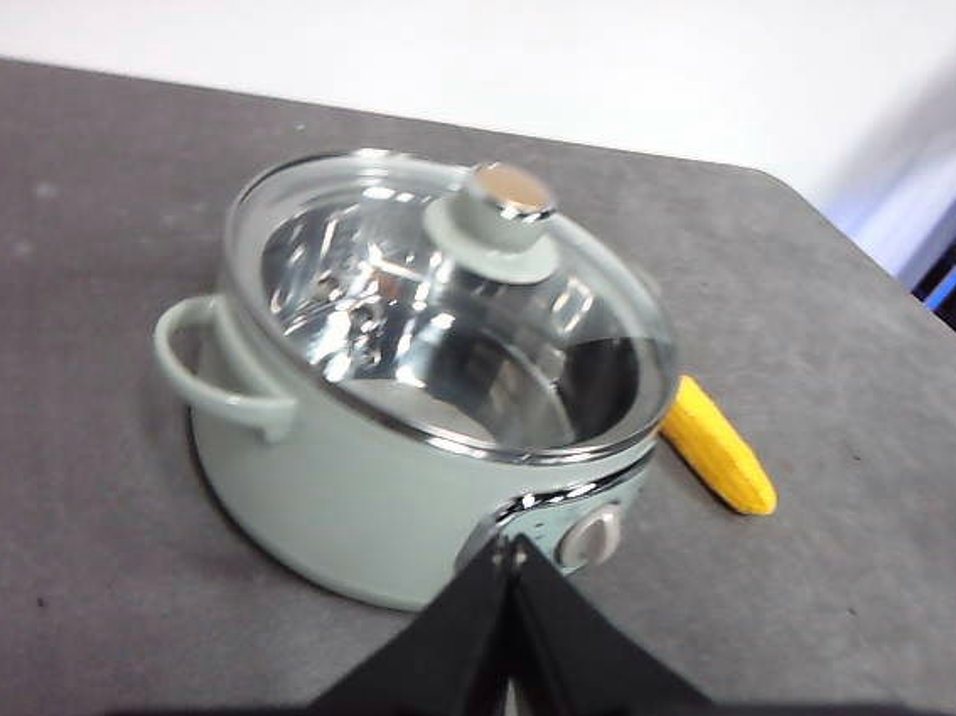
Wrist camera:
- Determine if the end effector, advanced 88 cm along its pointing direction, would still be short of the corn.
[A] Yes
[B] No
- B
- Determine if the end effector, advanced 20 cm along its pointing direction, would still be short of the pot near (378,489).
[A] Yes
[B] No
- B
- sideways offset the pot vs gripper
[A] left 5.4 cm
[B] right 5.4 cm
- A
- Horizontal alignment with the corn requires moving which way, left or right?
[A] right
[B] left
- A
